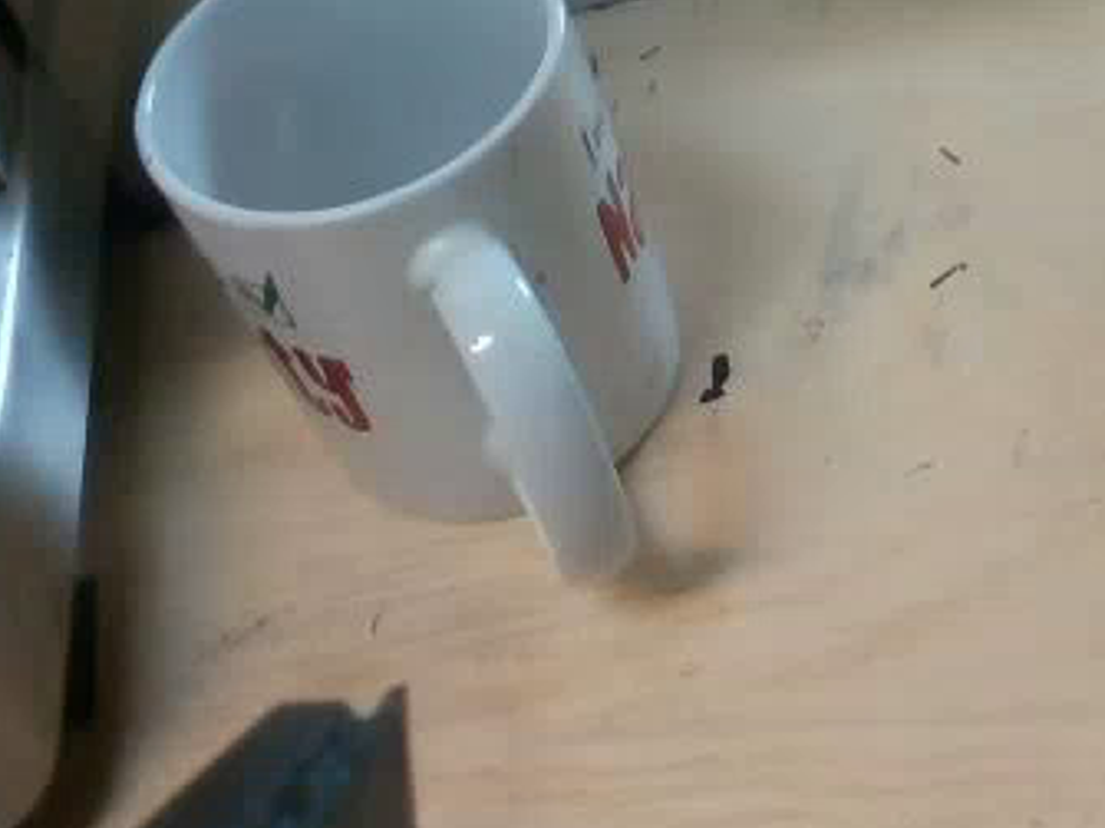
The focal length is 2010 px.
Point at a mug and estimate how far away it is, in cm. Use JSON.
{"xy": [394, 212], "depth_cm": 34.4}
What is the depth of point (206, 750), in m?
0.39
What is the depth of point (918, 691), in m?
0.38
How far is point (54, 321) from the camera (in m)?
0.42
